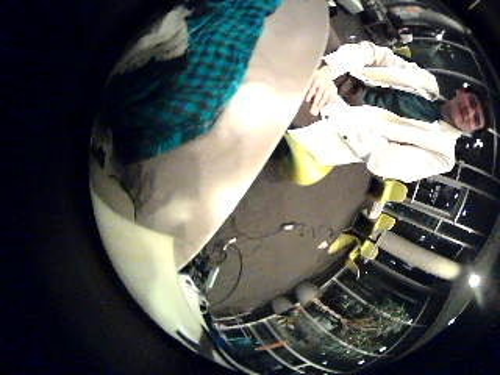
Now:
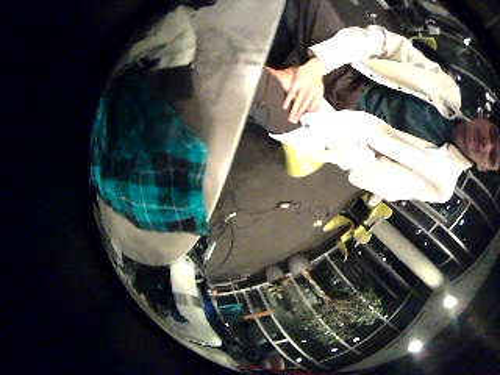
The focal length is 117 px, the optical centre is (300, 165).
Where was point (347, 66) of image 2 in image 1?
[346, 75]
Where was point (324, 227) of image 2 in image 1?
[329, 248]
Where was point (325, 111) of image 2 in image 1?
[341, 103]
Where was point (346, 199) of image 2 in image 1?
[348, 215]
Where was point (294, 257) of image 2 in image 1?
[301, 284]
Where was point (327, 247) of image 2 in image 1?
[334, 271]
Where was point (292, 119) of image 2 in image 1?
[313, 112]
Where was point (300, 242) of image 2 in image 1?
[306, 268]
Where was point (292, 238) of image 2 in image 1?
[298, 264]
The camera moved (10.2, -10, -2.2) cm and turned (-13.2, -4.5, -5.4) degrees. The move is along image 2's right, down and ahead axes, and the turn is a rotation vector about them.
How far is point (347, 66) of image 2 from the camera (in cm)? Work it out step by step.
In image 1: (346, 75)
Lens distortion: too large to triangulate
Depth by eye ≈ 30.2 cm
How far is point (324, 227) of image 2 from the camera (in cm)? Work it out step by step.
In image 1: (329, 248)
Lens distortion: too large to triangulate
Depth by eye ≈ 230.2 cm
